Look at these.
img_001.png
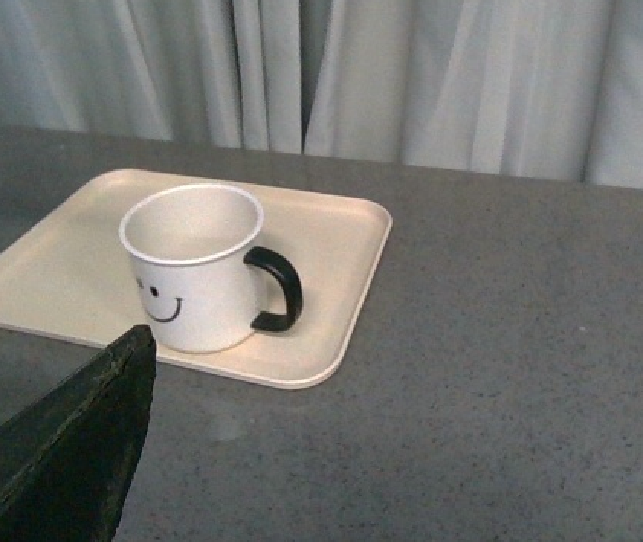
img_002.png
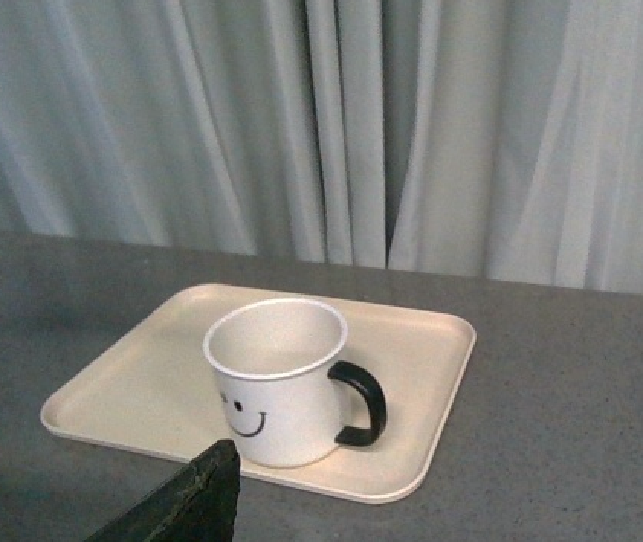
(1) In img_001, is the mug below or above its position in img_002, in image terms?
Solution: above
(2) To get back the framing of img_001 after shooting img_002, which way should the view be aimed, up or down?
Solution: down
